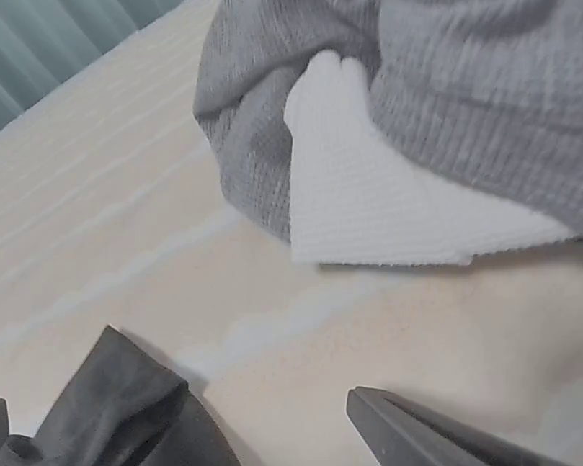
1. Quick one: depth of the surface at [230, 233] (meters)?
0.190
2. What depth would a depth sensor at the camera report for the surface at [181, 23] (meters)?
0.619
3. Need depth of the surface at [457, 63] from the camera. [meters]
0.086
